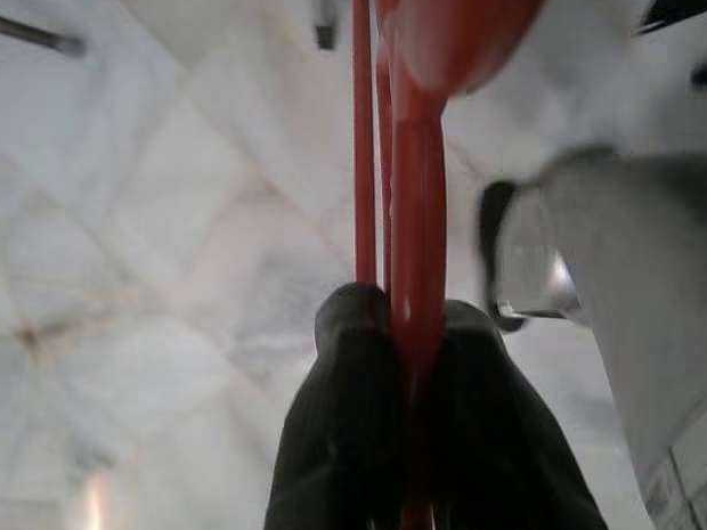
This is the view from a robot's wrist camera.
Question: Note to self: check how much farther point x=163, y=160 is from the camera than point x=319, y=40.
[a] 45.9 centimeters
[b] 10.2 centimeters
[c] 4.8 centimeters
[d] 21.7 centimeters
Answer: b

Question: Does point x=270, y=184 or point x=611, y=83 sit farther from the camera?
[a] point x=611, y=83
[b] point x=270, y=184
Answer: b

Question: Point x=15, y=18 is how far from the camera?
[a] 30.8 centimeters
[b] 63.9 centimeters
[c] 7.2 centimeters
[d] 14.9 centimeters
Answer: b

Question: Tell me the distance between the camera and point x=208, y=233.
[a] 67.7 centimeters
[b] 32.1 centimeters
Answer: a

Question: Please report the distance between the lens and point x=301, y=260.
[a] 66.1 centimeters
[b] 119.8 centimeters
Answer: a

Question: Point x=163, y=160 from point x=270, y=184, distance?
[a] 65.3 centimeters
[b] 131.5 centimeters
[c] 16.1 centimeters
[d] 32.4 centimeters
Answer: c

Question: What is the direct line distance between point x=15, y=18 and point x=301, y=260?
[a] 32.4 centimeters
[b] 51.0 centimeters
Answer: b

